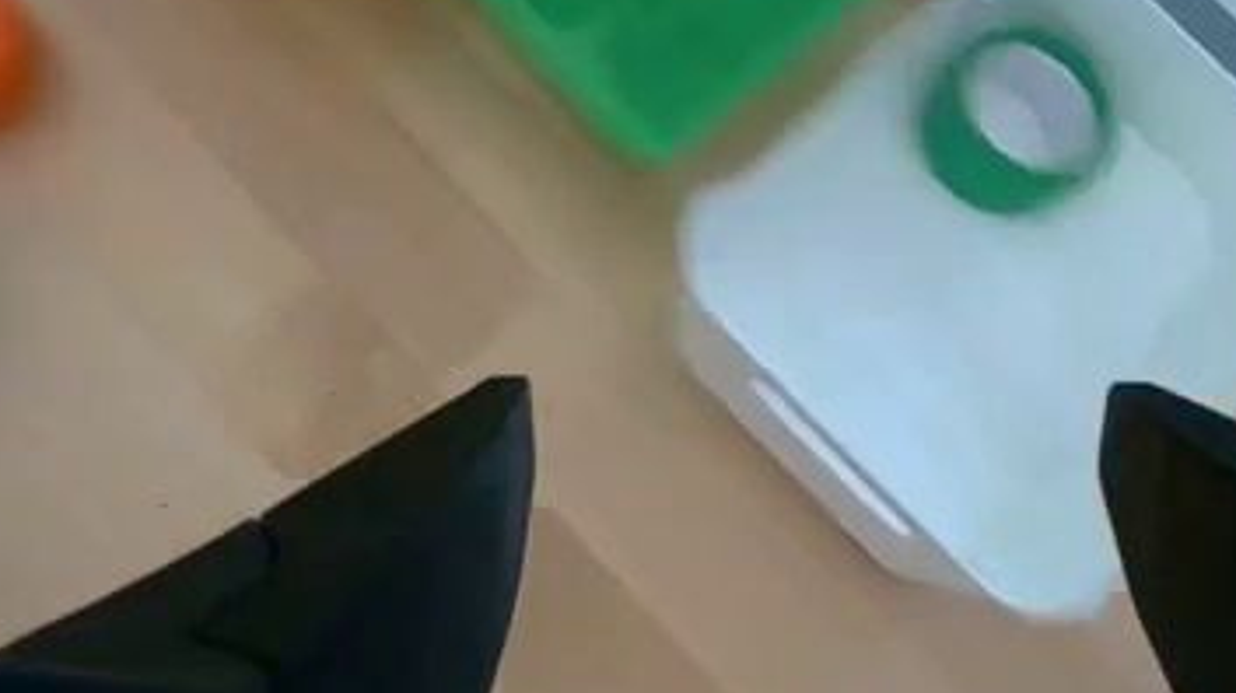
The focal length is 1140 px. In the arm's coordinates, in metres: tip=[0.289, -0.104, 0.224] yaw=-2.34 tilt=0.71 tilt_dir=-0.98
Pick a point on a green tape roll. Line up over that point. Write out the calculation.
Green tape roll: pixel (1013, 124)
Spot straight below the gripper: (620, 562)
Error right in the picture ≈ 0.125 m
Error up in the picture ≈ 0.141 m
Picture right, in the arm's axes = (cos(yaw), sin(yaw)) = (cos(-2.34), sin(-2.34)) = (-0.696, -0.718)
Picture up, in the arm's axes = (-sin(yaw), cos(yaw)) = (0.718, -0.696)
Move = error right · picture right + error up · picture up = 0.125 · (-0.696, -0.718) + 0.141 · (0.718, -0.696) = (0.014, -0.188) m
Target = tip + move = (0.289, -0.104) + (0.014, -0.188) = (0.303, -0.292) m
Distance to move = √(0.014² + (-0.188)²) = 0.189 m
Already lined up (within 0.02 m)? 0.189 ≥ 0.02, so no
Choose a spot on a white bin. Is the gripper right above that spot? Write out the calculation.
White bin: pixel (919, 330)
Spot straight below the gripper: (620, 562)
Error right in the picture ≈ 0.095 m
Error up in the picture ≈ 0.073 m
Picture right, in the arm's axes = (cos(yaw), sin(yaw)) = (cos(-2.34), sin(-2.34)) = (-0.696, -0.718)
Picture up, in the arm's axes = (-sin(yaw), cos(yaw)) = (0.718, -0.696)
Move = error right · picture right + error up · picture up = 0.095 · (-0.696, -0.718) + 0.073 · (0.718, -0.696) = (-0.014, -0.119) m
Target = tip + move = (0.289, -0.104) + (-0.014, -0.119) = (0.275, -0.223) m
Distance to move = √((-0.014)² + (-0.119)²) = 0.120 m
Lined up (within 0.02 m)? 0.120 ≥ 0.02, so no
